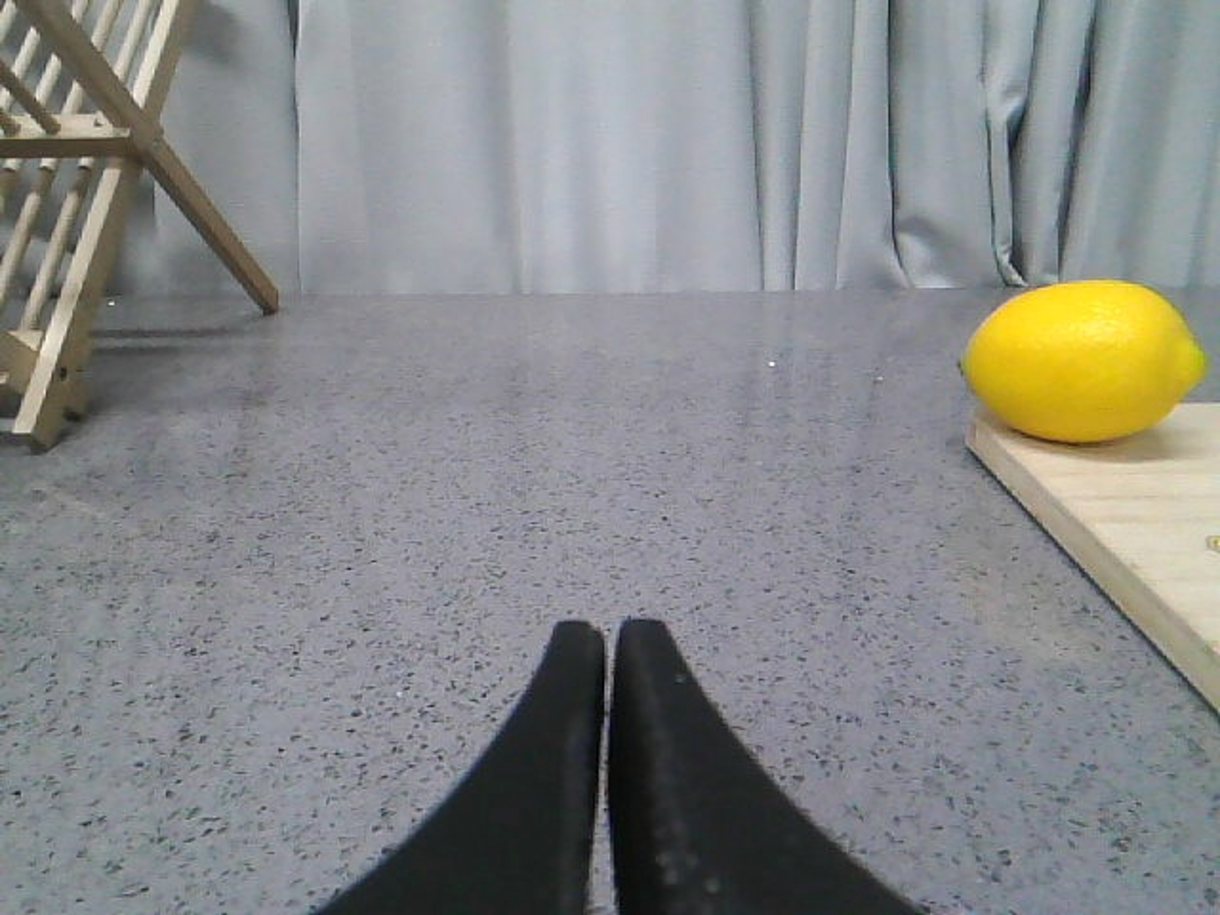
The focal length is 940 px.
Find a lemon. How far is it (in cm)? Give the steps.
Pixel: (1087, 361)
Edges: (1083, 281), (1083, 441)
Size in pixels = 441 - 281 = 160 px
Real size ~ 6.4 cm
Distance from the camera = focal length * real size / size in pixels = 940 * 6.4 / 160 = 37.6 cm
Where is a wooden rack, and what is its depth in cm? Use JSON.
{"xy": [86, 75], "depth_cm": 48.3}
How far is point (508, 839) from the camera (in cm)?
7.0
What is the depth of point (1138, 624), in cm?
29.4
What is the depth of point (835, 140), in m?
0.72
